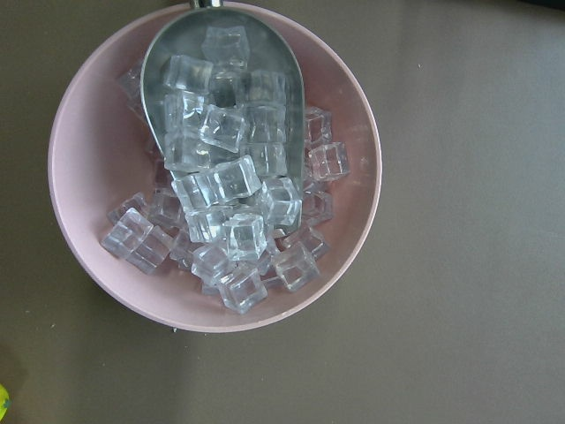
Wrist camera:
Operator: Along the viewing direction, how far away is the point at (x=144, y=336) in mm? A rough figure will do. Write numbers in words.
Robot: three hundred forty-one millimetres
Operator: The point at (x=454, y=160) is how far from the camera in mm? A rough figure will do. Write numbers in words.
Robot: three hundred fifty-six millimetres
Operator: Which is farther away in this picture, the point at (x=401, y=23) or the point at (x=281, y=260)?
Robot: the point at (x=401, y=23)
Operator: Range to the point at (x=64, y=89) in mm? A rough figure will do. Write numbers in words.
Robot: three hundred thirty-six millimetres
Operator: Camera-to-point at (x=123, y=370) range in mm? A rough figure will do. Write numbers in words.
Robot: three hundred forty millimetres
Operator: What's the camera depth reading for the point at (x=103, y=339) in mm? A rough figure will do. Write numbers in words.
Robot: three hundred thirty-nine millimetres
